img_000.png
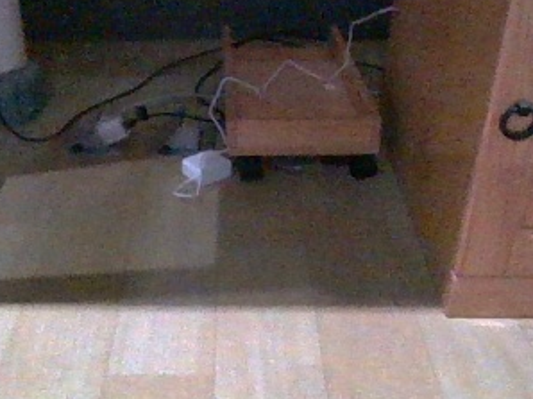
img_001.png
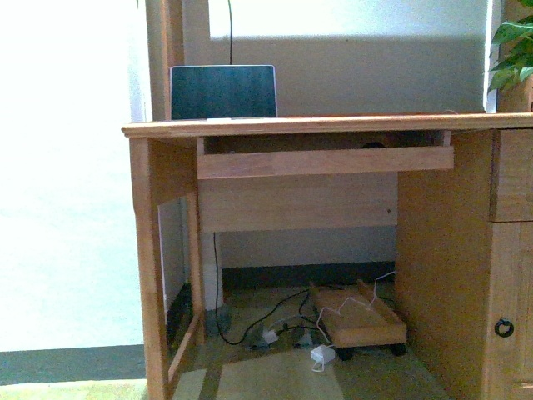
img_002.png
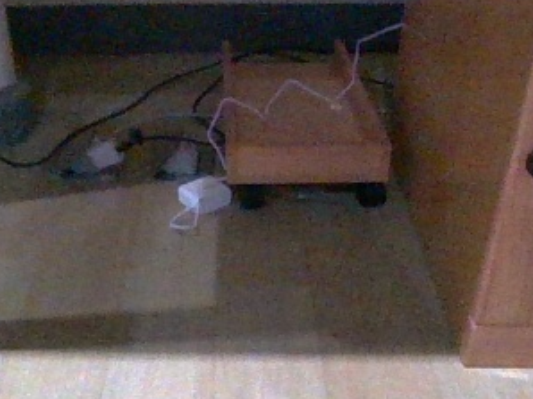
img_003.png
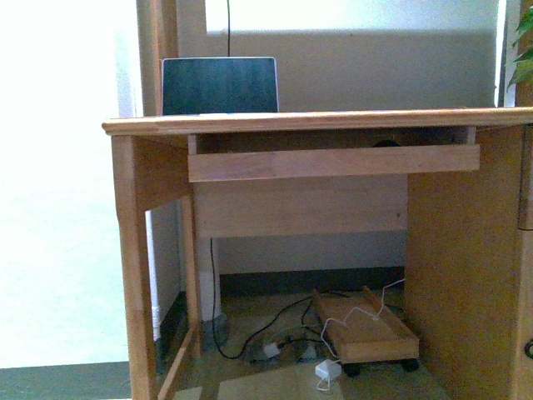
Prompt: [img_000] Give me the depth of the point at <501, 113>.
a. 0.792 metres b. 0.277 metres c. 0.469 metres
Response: a. 0.792 metres

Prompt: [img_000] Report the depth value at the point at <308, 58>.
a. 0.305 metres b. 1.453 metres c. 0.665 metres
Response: b. 1.453 metres

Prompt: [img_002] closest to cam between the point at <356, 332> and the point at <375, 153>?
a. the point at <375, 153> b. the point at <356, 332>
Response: b. the point at <356, 332>

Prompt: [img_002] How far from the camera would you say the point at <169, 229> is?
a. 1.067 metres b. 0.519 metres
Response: a. 1.067 metres

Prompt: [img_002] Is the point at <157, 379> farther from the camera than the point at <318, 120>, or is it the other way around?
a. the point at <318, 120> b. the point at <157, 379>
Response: a. the point at <318, 120>

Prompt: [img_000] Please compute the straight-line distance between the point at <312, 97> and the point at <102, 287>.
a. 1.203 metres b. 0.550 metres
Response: b. 0.550 metres

